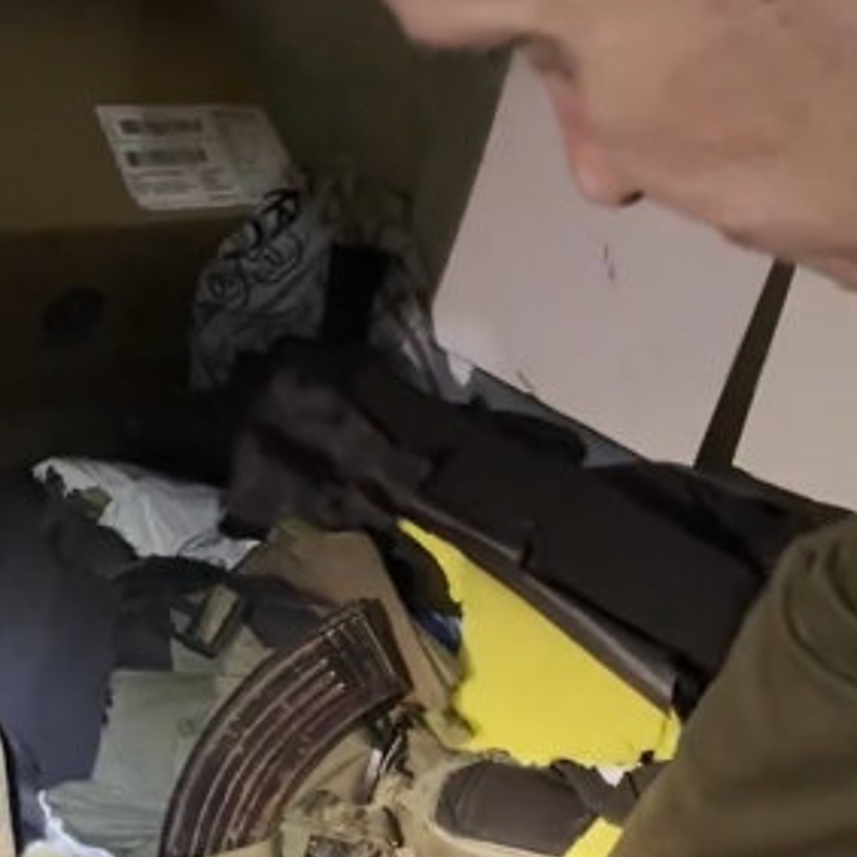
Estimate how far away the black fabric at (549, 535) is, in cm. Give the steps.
Endpoints: (235, 392), (761, 592)
Physical size ≈ 30.9 cm
Size in pixels = √((761 - 235)² + (592 - 392)²) = 563 px
Focal length ≈ 1950 px
Distance = focal length × physical size / size in pixels = 1950 × 30.9 / 563 = 107.0 cm
